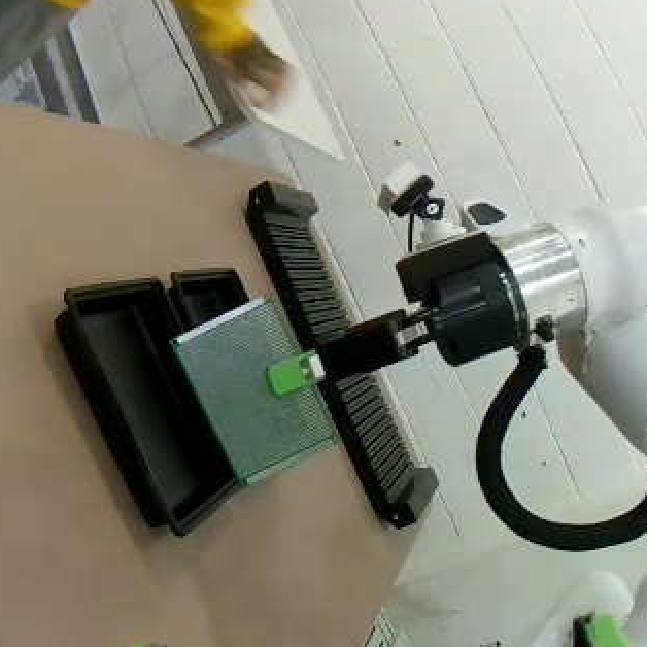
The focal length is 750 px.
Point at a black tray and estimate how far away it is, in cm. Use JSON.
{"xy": [116, 330], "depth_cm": 56.0}
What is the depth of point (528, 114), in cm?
193.2
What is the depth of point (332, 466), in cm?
87.5
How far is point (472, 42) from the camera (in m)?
1.92
